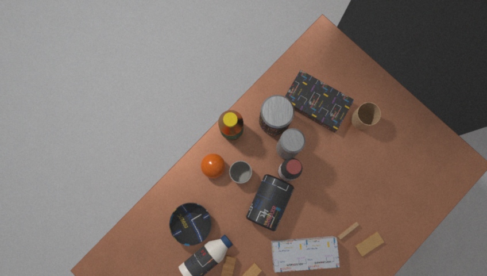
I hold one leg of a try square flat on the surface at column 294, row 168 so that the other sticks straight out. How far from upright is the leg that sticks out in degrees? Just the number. 0
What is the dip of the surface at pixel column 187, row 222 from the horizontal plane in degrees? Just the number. 0
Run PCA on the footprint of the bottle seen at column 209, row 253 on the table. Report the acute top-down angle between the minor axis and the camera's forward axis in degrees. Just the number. 39
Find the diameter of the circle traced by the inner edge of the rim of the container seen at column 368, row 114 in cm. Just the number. 5.0
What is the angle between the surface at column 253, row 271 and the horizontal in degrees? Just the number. 0
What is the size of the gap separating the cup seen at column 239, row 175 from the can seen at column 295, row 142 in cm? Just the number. 7.3
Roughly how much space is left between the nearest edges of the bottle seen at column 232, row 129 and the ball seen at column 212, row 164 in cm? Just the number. 4.3
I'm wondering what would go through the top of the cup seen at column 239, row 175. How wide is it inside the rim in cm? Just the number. 4.8
